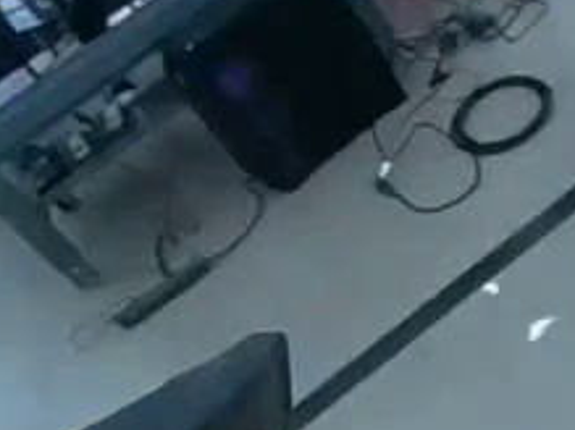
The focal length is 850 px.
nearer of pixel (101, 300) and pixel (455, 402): Pixel (455, 402).
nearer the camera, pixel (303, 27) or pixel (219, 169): Pixel (303, 27).
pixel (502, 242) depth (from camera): 1.8 metres.
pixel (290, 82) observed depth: 2.3 metres.
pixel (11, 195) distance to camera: 2.5 metres.
